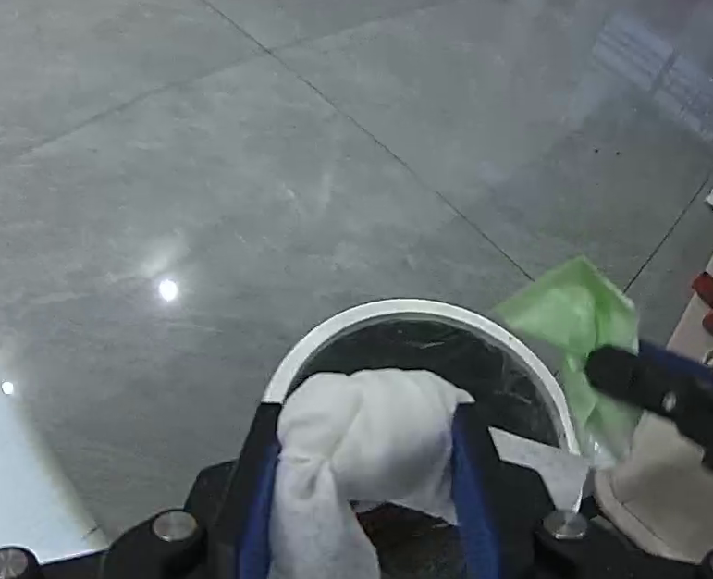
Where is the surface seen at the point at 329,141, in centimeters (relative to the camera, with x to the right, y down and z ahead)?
(-4.7, -25.2, 95.0)

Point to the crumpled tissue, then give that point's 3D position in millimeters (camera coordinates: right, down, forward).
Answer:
[367, 461], at (2, 34, 108)

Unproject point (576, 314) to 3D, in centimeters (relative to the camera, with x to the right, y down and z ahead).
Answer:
(8.0, 0.9, 19.7)

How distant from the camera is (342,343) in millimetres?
449

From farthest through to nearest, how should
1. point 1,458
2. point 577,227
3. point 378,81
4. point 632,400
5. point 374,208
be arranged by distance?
point 378,81, point 577,227, point 374,208, point 632,400, point 1,458

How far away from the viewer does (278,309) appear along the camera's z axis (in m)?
0.746

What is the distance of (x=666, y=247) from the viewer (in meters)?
1.003

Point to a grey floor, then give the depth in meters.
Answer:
(238,92), 0.982 meters

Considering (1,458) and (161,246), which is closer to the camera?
(1,458)

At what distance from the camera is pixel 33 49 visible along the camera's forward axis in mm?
958

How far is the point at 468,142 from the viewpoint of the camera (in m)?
1.030

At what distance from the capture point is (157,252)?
2.475 ft

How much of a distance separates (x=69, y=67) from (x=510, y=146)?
87.8 cm

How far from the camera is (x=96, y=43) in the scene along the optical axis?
99.6cm

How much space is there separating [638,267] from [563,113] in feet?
1.408

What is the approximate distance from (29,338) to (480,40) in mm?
1189

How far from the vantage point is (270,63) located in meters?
1.053

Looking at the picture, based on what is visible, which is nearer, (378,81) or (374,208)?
(374,208)

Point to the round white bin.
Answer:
(547,378)

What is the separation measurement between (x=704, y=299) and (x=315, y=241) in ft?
1.937
